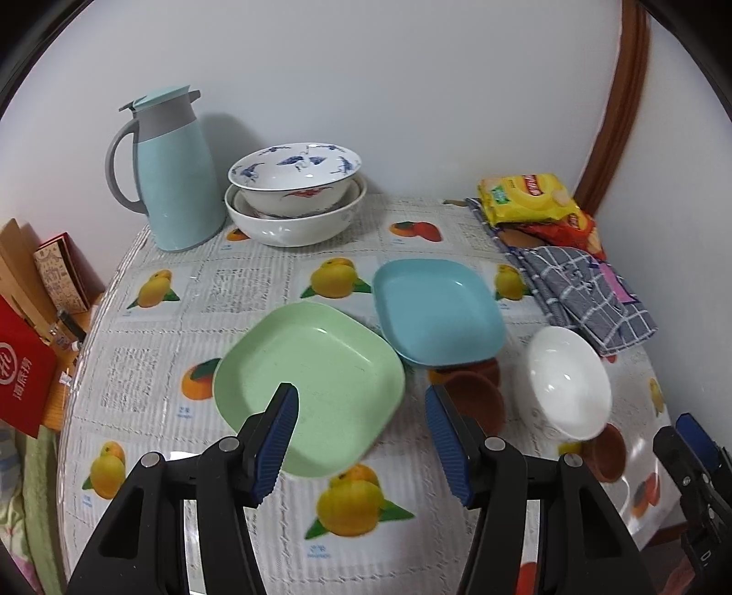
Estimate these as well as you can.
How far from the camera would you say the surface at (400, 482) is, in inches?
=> 8.0 inches
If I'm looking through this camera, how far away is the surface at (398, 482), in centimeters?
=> 20.3 centimeters
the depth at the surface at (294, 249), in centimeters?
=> 36.3 centimeters
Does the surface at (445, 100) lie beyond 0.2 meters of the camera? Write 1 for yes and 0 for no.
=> 1
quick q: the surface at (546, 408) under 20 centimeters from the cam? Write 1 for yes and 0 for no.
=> 0
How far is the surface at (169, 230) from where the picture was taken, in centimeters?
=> 32.1 centimeters
